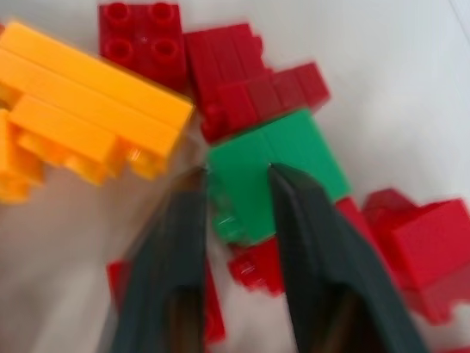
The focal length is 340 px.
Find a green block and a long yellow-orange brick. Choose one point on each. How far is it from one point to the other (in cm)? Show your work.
Green block: pixel (291, 140), depth ≈ 10.8 cm
Long yellow-orange brick: pixel (155, 102), depth ≈ 9.7 cm
Offset in the image plane ≈ 4.3 cm
Depth offset = 10.8 − 9.7 = 1.1 cm
Total distance = √(offset in the image plane² + depth offset²) = √(4.3² + 1.1²) = 4.4 cm
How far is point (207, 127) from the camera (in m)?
0.12
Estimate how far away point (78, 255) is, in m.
0.11
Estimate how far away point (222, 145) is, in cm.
10.3
